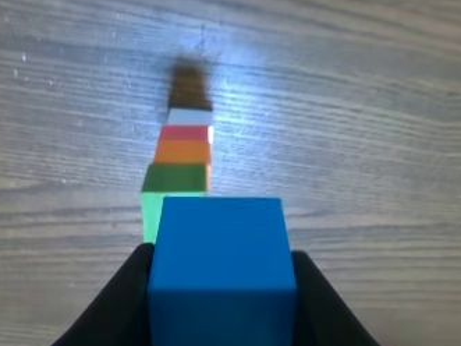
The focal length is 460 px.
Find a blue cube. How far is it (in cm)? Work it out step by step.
Pixel: (223, 278)
Opposite edges: (148, 287), (295, 287)
Size in pixels = 295 - 148 = 147 px
Physical size ≈ 2.5 cm
Distance from the camera = focal length * physical size / size in pixels = 460 * 2.5 / 147 = 7.8 cm
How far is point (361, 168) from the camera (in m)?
0.29
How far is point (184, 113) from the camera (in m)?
0.27
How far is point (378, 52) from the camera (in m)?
0.26
